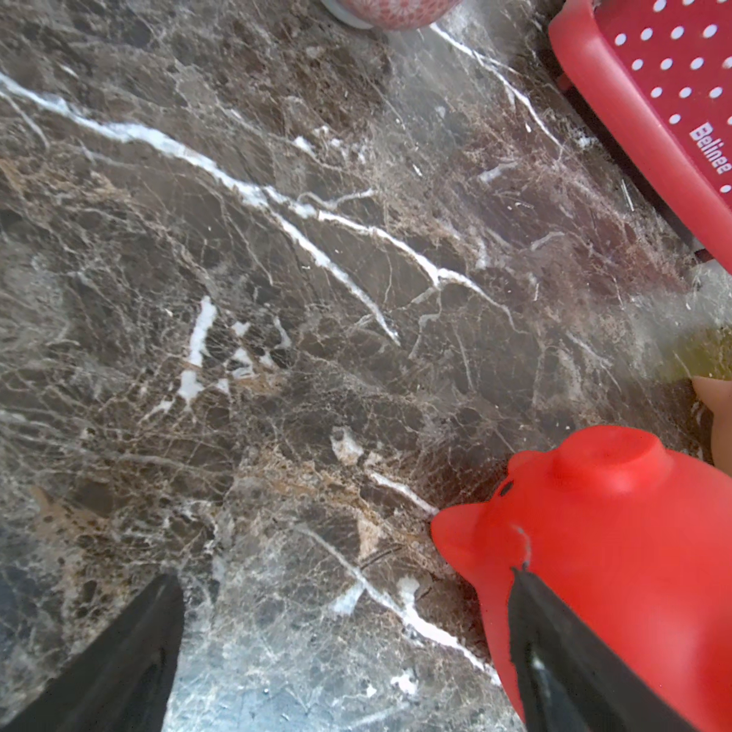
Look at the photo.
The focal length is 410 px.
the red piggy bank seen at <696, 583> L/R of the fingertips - Right.
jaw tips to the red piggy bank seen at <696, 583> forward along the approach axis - 13 millimetres.
